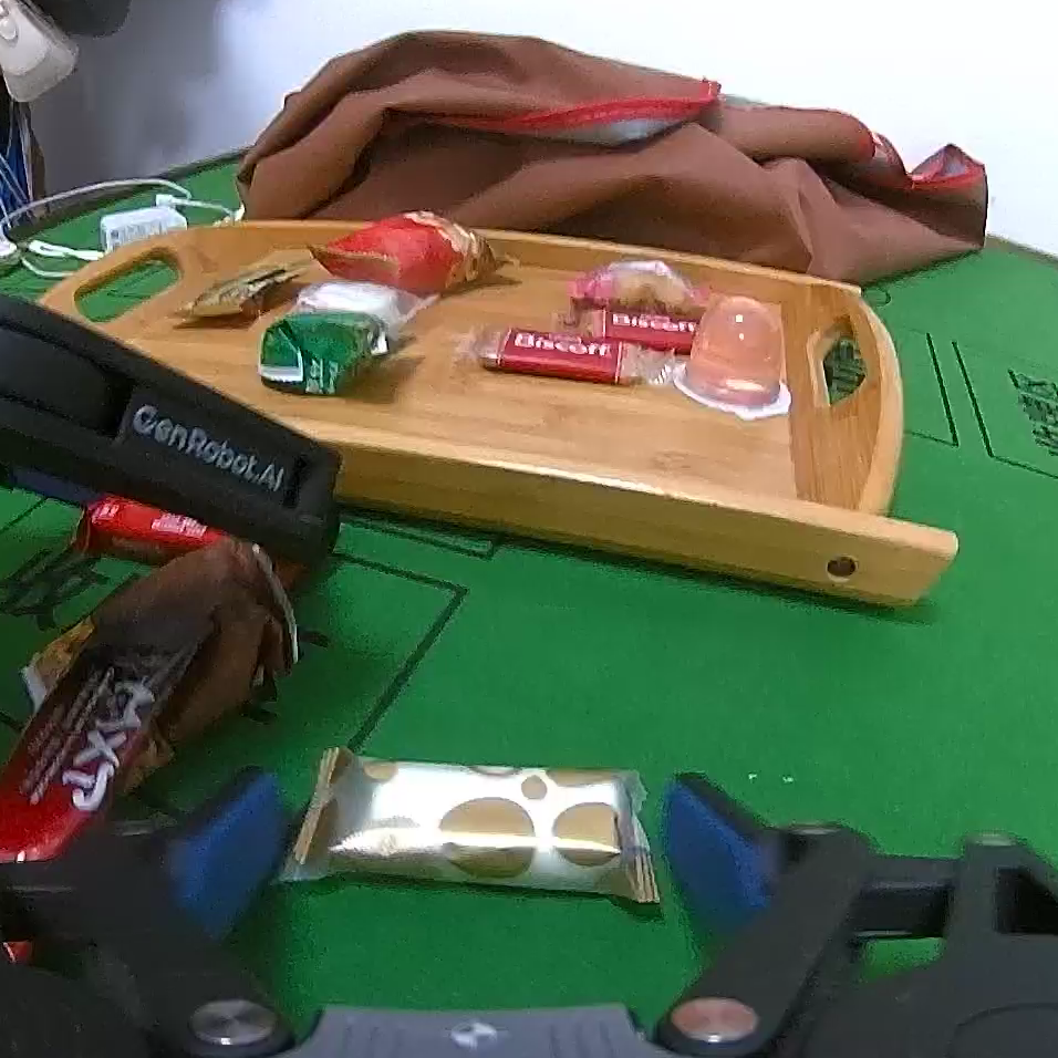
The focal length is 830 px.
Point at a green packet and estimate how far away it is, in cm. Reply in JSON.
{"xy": [306, 352], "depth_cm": 28.6}
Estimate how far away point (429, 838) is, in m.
0.148
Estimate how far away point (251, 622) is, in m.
0.185
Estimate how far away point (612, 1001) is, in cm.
13.6
